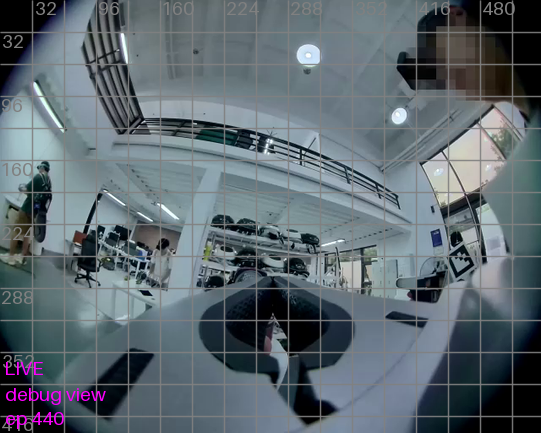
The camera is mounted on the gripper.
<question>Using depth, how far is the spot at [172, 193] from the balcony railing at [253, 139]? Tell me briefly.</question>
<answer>roughly 2.68 m</answer>
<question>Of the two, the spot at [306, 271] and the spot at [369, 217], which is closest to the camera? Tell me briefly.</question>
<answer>The spot at [306, 271] is closest.</answer>
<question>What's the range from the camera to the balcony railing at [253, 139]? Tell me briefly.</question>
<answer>That's 2.44 m.</answer>
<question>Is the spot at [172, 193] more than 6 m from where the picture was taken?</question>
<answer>no</answer>
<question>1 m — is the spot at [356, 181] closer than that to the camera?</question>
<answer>no</answer>
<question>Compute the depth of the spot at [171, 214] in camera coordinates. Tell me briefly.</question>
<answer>Somewhere near 3.53 m.</answer>
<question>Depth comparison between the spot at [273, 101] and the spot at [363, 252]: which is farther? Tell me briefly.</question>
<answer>Probably the spot at [363, 252].</answer>
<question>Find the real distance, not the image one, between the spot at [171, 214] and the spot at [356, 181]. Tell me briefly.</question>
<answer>Close to 5.49 m.</answer>
